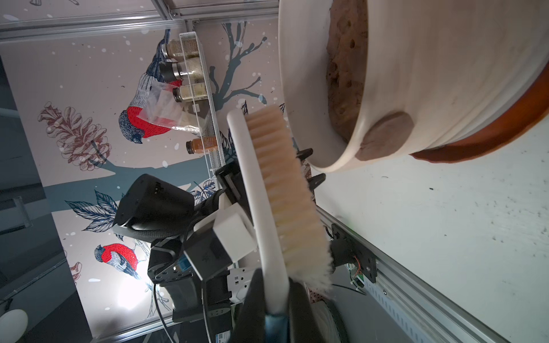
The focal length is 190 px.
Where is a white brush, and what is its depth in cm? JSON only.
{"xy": [281, 215], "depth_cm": 9.1}
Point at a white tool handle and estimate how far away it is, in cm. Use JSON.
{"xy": [275, 275], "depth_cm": 7.7}
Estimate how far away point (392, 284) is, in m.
0.401
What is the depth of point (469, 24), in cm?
10.0
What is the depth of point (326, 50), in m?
0.285
